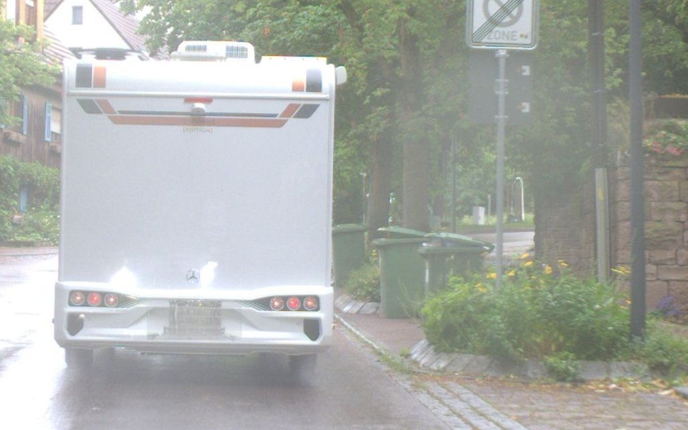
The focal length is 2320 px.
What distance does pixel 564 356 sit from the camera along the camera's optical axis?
1983cm

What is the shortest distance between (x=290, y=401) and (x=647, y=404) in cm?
276

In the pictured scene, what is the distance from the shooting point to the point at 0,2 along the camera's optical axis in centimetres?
5345

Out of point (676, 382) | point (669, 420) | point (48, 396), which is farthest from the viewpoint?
point (676, 382)

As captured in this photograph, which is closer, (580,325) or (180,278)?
(180,278)

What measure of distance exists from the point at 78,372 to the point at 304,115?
2671mm

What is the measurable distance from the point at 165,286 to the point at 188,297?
0.20 meters

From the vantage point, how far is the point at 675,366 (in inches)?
768

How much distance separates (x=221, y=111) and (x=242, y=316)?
1.59 m

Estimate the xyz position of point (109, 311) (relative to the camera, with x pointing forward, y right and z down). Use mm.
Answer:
(18018, -1830, 749)

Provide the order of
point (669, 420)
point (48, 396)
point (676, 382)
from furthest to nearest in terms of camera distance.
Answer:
point (676, 382) > point (48, 396) > point (669, 420)

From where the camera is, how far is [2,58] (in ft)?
177

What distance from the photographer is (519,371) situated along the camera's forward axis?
1969 centimetres

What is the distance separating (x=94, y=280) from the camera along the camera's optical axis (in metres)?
18.1

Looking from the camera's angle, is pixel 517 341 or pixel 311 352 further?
pixel 517 341

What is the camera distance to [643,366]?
19.5 m

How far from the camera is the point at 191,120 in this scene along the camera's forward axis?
18.1 metres

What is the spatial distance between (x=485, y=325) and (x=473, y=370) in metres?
0.61

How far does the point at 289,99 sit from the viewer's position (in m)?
18.2

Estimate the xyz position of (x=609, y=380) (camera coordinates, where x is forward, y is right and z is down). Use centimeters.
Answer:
(1941, 221, 137)

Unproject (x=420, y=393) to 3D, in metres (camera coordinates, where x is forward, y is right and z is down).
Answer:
(18.45, 0.61, 1.41)

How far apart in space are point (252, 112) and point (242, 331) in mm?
1711

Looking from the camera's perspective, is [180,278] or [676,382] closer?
[180,278]
